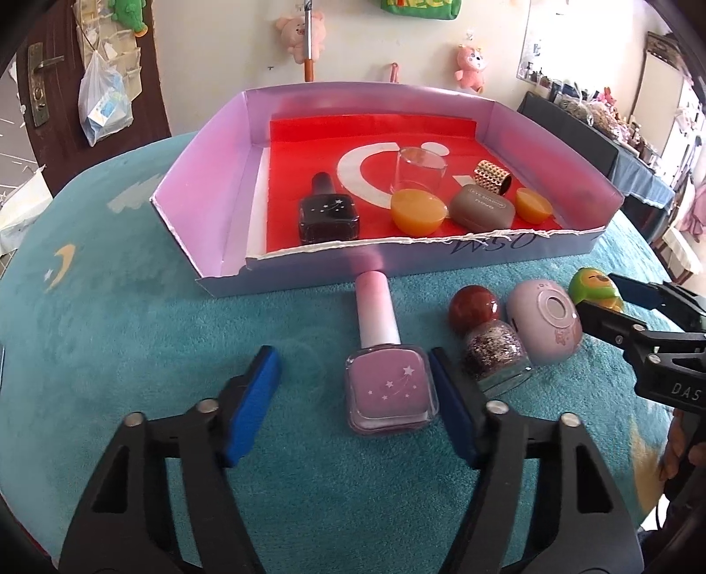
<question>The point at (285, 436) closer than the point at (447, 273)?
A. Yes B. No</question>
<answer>A</answer>
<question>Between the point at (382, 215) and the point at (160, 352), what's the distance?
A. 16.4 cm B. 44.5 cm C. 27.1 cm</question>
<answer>A</answer>
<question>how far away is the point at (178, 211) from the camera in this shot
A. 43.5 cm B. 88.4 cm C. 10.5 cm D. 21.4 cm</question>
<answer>C</answer>
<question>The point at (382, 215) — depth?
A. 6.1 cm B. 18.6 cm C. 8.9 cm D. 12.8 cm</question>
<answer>B</answer>
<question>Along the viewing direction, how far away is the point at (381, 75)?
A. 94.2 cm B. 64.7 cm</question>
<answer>A</answer>
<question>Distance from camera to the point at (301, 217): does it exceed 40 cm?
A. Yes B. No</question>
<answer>B</answer>
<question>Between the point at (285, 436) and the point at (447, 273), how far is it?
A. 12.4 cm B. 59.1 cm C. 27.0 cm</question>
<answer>A</answer>
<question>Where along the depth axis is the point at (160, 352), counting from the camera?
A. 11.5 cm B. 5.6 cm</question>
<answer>A</answer>
